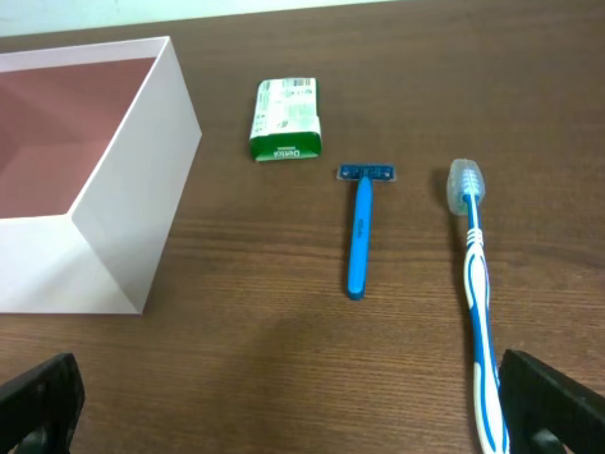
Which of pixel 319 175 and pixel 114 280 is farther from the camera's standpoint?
pixel 319 175

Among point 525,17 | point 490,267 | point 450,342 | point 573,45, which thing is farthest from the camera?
point 525,17

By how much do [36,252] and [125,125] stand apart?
0.287 feet

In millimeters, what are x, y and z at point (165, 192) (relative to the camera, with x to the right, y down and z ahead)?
(-100, -25, 298)

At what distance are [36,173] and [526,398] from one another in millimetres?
415

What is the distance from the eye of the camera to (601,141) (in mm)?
325

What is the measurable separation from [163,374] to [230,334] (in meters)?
0.044

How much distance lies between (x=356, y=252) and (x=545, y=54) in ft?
1.047

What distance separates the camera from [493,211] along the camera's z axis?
0.946ft

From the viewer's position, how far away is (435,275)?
259 mm

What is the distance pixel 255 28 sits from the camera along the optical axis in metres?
0.529

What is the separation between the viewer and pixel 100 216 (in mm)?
218

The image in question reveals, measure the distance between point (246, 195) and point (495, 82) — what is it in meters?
0.258

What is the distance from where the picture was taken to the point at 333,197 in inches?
12.29

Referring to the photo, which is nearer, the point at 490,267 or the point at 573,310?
the point at 573,310

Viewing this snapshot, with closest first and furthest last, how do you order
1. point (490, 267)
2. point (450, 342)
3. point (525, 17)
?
point (450, 342) < point (490, 267) < point (525, 17)

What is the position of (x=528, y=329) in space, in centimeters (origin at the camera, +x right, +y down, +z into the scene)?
(12.3, 5.6, 23.1)

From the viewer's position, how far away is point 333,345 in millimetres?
234

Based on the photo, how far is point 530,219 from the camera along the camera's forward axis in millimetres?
281

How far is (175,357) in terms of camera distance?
23.7 centimetres

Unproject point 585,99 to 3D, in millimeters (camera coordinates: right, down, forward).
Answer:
(240, -109, 362)

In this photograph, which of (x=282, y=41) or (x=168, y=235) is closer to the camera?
(x=168, y=235)

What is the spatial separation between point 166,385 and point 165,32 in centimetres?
49.7
